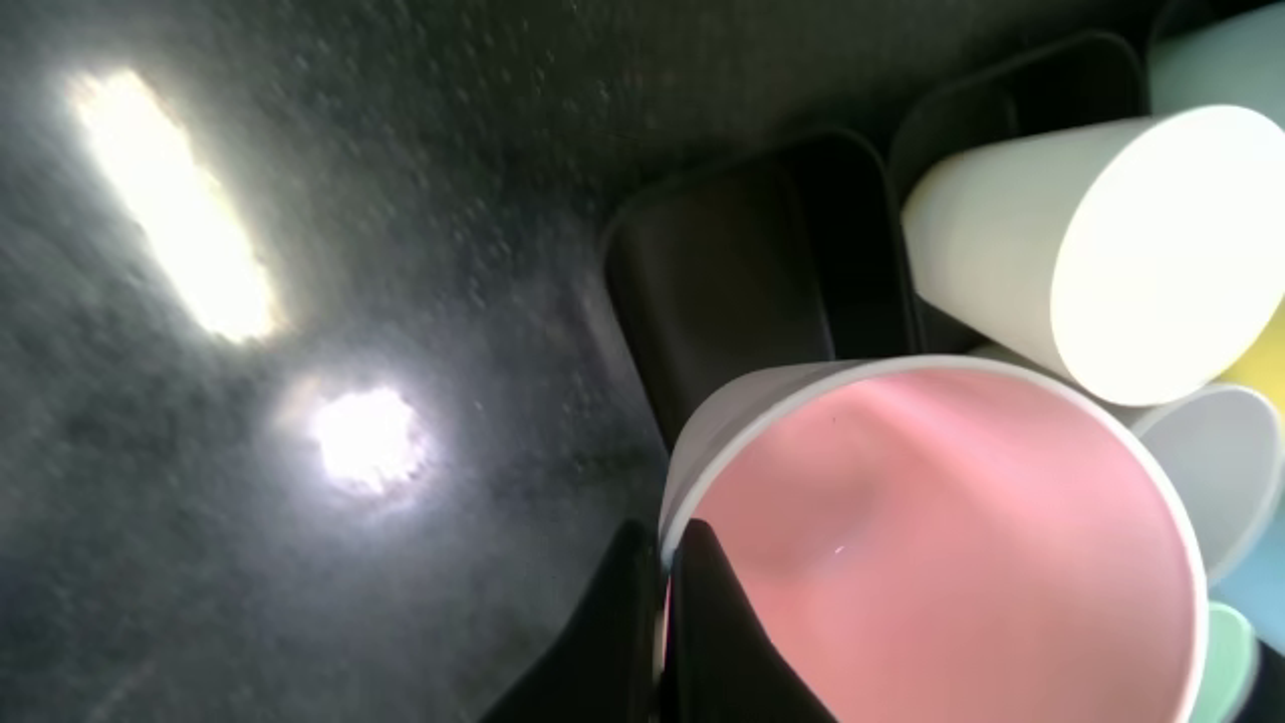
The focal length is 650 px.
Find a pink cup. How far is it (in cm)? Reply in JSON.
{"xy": [944, 513], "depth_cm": 13.4}
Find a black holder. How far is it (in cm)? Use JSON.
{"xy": [1069, 87], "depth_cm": 20.1}
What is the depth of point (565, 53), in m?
0.192
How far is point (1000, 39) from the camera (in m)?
0.222
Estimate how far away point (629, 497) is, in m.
0.241
